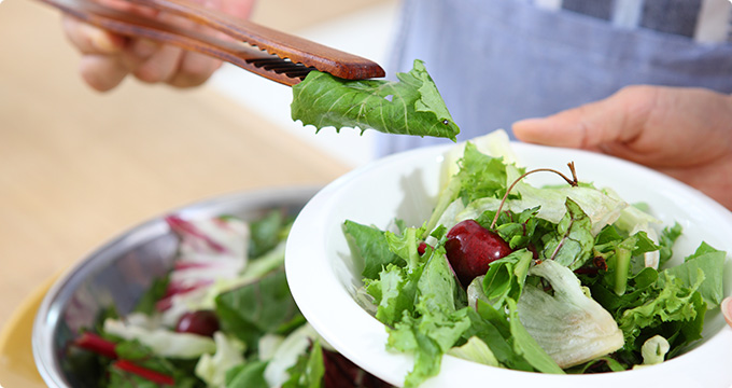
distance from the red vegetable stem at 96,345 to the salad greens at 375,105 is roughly twenty-three centimetres
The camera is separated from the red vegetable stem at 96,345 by fifty-three centimetres.
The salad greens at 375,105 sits thirty-nine centimetres from the camera.
